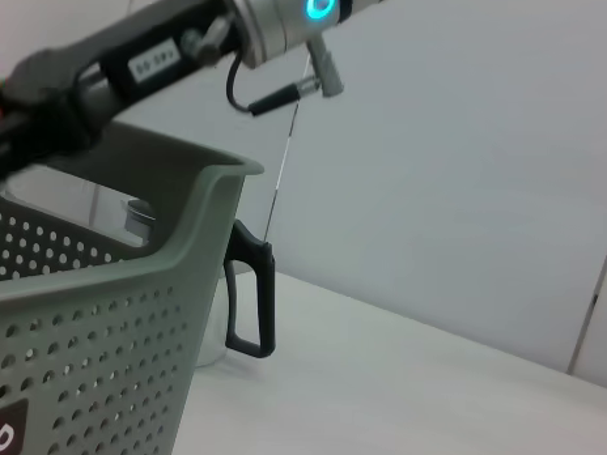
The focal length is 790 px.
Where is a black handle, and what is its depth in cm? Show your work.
Position in the image: (246, 247)
Edges: (249, 232), (249, 354)
Size in pixels = 354 - 232 = 122 px
True size ≈ 10.1 cm
Depth = focal length * true size / size in pixels = 790 * 10.1 / 122 = 65.4 cm
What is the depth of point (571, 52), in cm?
84.8
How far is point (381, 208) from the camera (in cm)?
95.8
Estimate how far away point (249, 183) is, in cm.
95.5
